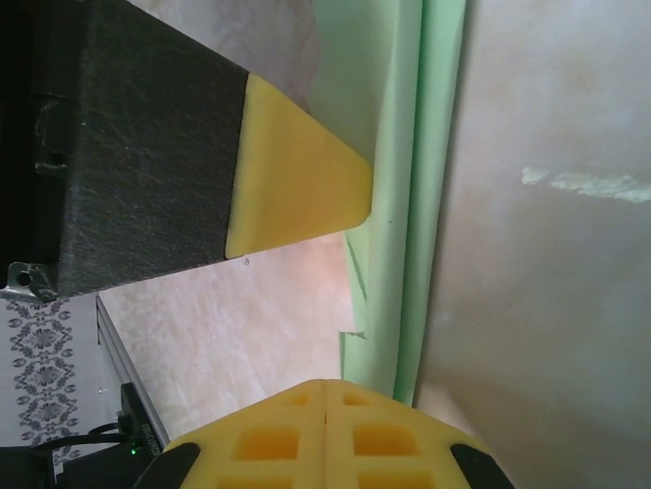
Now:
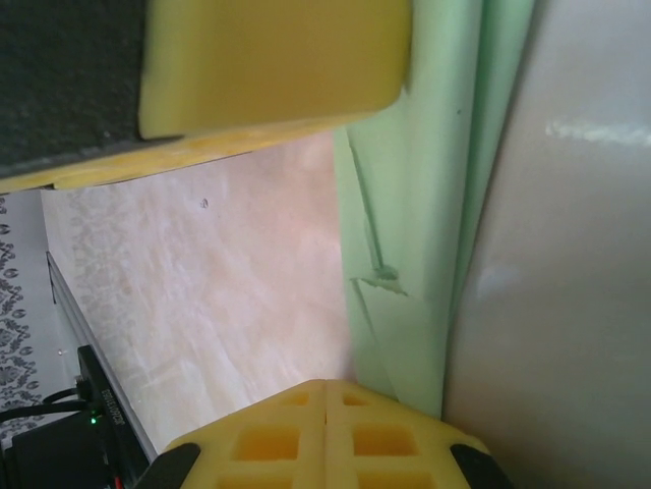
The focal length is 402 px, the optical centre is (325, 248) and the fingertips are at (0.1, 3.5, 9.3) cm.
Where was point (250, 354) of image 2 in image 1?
[278, 381]
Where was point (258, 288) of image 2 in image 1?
[286, 328]
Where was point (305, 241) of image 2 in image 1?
[321, 292]
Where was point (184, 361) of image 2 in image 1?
[222, 391]
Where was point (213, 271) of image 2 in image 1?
[250, 314]
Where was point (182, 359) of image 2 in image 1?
[221, 389]
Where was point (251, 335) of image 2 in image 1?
[279, 366]
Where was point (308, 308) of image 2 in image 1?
[322, 342]
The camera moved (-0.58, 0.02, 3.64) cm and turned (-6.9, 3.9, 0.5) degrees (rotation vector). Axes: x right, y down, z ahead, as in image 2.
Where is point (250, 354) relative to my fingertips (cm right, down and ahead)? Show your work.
Same point in image 1: (278, 381)
Lens distortion: small
With the camera's turn undone = (278, 381) rotated by (6.9, -3.9, -0.5) degrees = (253, 331)
Shift in y = 331 - 354 = -23 px
Pixels from centre = 331 - 248 = 83 px
Depth = (focal length * move down - pixels from centre * move ahead) / shift = (402 * 0.02 - 83 * 3.64) / (-23) = (8.04 - 302.12) / (-23) = -294.08 / (-23) = 12.8 cm
Right of the camera = (x - centre x) * depth / focal length = (250 - 325) * 12.8 / 402 = -2.4 cm
Down from the camera = (y - centre y) * depth / focal length = (354 - 248) * 12.8 / 402 = 3.4 cm
Offset = (right, down, depth) - fingertips = (-2.4, 3.4, 12.8) - (0.1, 3.5, 9.3) = (-2.5, -0.1, 3.5) cm
Between the fingers? no
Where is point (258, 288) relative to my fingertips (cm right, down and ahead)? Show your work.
Same point in image 1: (286, 328)
Lens distortion: small
With the camera's turn undone = (286, 328) rotated by (6.9, -3.9, -0.5) degrees = (259, 280)
Shift in y = 280 - 288 = -8 px, too small to triangulate
Estimated depth: about 11.7 cm
Right of the camera = (x - centre x) * depth / focal length = (258 - 325) * 11.7 / 402 = -1.9 cm
Down from the camera = (y - centre y) * depth / focal length = (288 - 248) * 11.7 / 402 = 1.2 cm
Offset = (right, down, depth) - fingertips = (-1.9, 1.2, 11.7) - (0.1, 3.5, 9.3) = (-2.0, -2.3, 2.4) cm
Between the fingers? no
